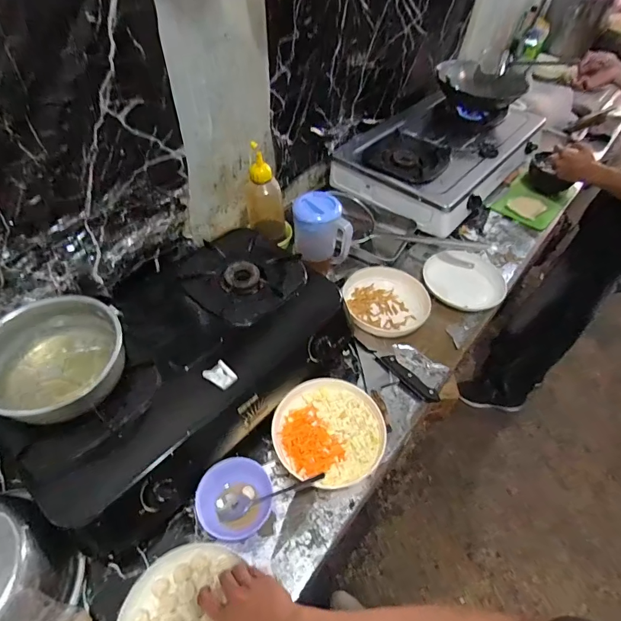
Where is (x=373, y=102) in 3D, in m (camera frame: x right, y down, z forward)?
(0.193, -0.642, 1.236)

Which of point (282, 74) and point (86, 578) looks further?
point (282, 74)

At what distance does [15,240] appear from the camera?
0.603 metres

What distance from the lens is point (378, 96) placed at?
4.065ft

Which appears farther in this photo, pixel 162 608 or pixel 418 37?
pixel 418 37

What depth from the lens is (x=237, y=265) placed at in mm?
812

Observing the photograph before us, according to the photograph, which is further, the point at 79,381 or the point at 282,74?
the point at 282,74

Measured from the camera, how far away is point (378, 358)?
31.85 inches

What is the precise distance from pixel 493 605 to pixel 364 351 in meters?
1.057

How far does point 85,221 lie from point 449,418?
146.8 centimetres

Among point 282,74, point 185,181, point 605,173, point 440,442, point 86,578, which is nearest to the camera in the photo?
point 86,578

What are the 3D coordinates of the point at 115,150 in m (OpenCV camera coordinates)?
(-0.320, -0.262, 0.658)

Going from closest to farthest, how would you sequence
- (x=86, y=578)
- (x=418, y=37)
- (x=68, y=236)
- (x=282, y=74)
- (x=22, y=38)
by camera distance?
(x=22, y=38)
(x=86, y=578)
(x=68, y=236)
(x=282, y=74)
(x=418, y=37)

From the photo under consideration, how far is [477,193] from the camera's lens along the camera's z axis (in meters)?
1.093

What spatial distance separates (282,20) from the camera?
816 mm

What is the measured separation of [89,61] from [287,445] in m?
0.657

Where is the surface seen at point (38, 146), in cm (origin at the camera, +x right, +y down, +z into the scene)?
(-38.4, -23.1, 56.6)

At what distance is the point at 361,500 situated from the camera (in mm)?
640

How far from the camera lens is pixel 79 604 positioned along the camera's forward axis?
1.767 ft

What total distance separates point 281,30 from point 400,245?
21.49 inches

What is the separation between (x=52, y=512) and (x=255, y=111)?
2.690 feet

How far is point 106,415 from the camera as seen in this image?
0.585 m

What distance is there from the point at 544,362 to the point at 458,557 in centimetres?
77.3
